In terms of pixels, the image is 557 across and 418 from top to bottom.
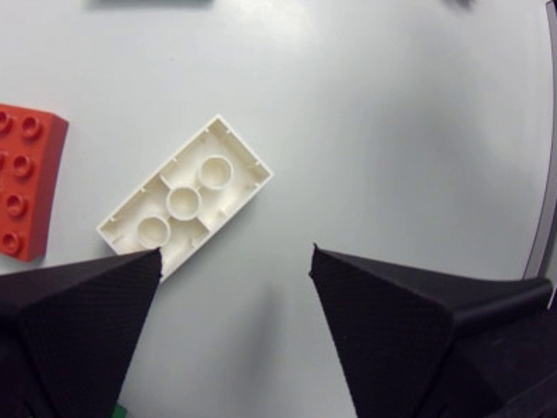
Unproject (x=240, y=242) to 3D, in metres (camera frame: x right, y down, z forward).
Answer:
(-0.016, 0.015, 0.139)

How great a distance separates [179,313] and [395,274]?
98 mm

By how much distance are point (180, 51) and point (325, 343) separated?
0.160 m

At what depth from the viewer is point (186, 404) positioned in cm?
13.8

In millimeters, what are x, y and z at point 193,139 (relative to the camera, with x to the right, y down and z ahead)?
(-35, -29, 125)

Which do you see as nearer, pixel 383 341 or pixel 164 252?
pixel 383 341

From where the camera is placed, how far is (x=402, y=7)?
0.158m

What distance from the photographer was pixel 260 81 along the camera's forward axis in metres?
0.137

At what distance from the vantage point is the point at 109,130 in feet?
0.394

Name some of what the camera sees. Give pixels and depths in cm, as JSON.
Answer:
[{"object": "long red brick", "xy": [18, 179], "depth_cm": 9.3}, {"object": "white brick", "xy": [186, 197], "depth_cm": 12.6}]

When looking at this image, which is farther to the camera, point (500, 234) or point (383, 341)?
point (500, 234)

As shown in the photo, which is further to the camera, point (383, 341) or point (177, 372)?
point (177, 372)

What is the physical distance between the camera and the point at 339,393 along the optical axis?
16.1 centimetres

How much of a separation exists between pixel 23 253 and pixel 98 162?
0.052 m

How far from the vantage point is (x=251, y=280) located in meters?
0.142

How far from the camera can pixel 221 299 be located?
0.139m

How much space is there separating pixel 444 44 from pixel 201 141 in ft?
0.555

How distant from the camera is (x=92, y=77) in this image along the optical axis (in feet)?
0.380
